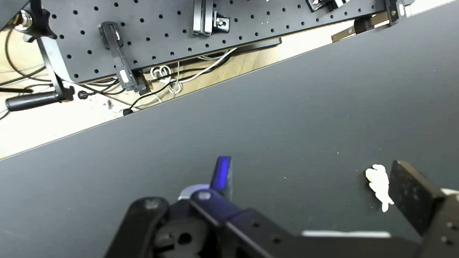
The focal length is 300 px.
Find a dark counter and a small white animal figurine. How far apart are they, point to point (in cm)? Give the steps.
Dark counter: at (288, 122), depth ~ 56.4 cm
Small white animal figurine: at (378, 184), depth ~ 61.2 cm
Gap across the image ~ 22.9 cm
Depth gap = 61.2 - 56.4 = 4.8 cm
Straight-line distance = sqrt(gap across the image**2 + depth gap**2) = sqrt(22.9**2 + 4.8**2) = 23.4 cm
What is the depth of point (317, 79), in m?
0.565
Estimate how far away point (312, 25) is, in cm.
53.8
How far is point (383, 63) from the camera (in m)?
0.595
